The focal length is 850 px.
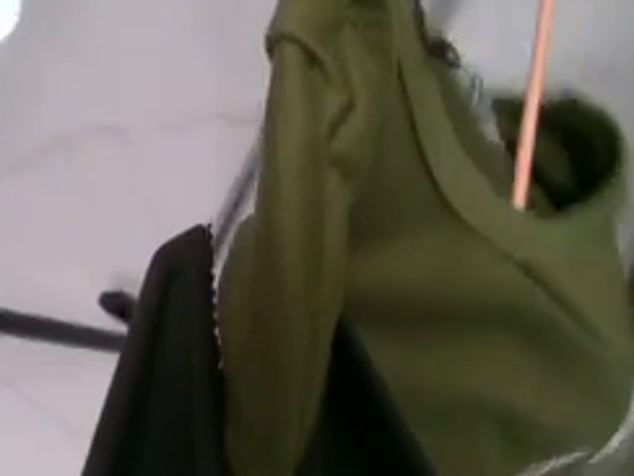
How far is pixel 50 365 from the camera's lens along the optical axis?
1275 millimetres

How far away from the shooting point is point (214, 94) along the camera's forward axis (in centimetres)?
127.7

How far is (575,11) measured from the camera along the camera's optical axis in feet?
3.66

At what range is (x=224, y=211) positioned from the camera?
4.004ft

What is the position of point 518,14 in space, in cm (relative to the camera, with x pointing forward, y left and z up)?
(113.8, -24.4, 27.8)

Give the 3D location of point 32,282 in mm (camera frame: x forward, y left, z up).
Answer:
(1330, 465, -72)

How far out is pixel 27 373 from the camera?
1.29m

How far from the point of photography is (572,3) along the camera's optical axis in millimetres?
1117

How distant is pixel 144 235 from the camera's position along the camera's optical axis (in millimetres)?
1270

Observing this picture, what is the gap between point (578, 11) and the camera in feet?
3.65

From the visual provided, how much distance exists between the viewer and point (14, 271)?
134.8cm
